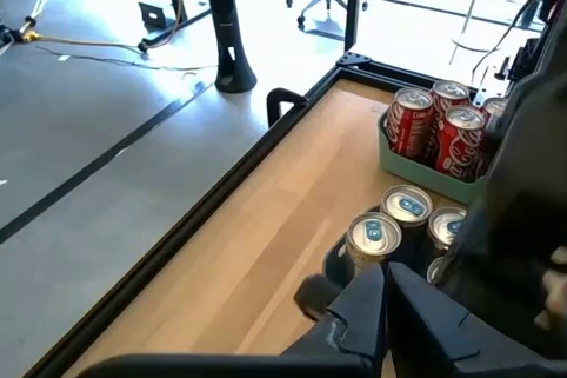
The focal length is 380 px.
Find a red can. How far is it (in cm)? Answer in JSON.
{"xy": [461, 125], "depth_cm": 52.2}
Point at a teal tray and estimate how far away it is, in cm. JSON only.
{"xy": [459, 190], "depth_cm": 56.8}
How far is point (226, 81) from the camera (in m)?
2.317
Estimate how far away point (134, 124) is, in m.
2.090
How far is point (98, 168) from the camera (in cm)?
183.8
